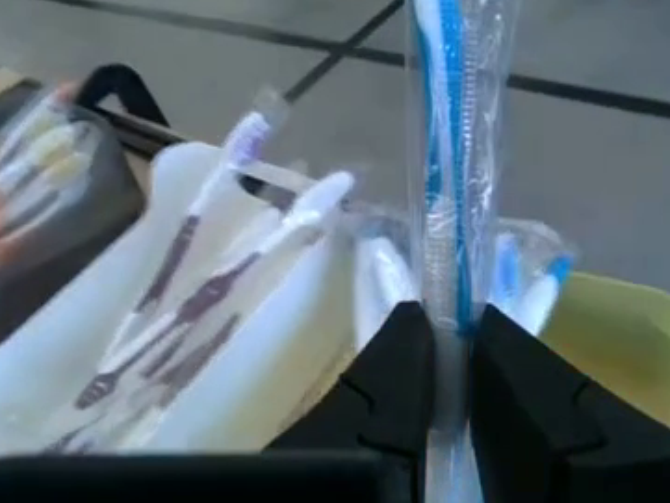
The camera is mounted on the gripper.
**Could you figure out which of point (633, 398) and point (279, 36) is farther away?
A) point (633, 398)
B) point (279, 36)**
B

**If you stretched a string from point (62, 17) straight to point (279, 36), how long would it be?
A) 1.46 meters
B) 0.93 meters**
A

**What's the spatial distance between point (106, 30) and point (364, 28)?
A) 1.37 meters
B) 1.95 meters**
A

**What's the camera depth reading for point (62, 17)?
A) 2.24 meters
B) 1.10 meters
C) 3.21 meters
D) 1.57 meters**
C

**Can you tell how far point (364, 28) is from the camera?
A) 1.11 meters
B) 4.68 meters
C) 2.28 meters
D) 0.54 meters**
C

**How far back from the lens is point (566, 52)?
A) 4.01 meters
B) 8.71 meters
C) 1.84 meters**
C

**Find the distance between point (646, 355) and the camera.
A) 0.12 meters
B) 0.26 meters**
B

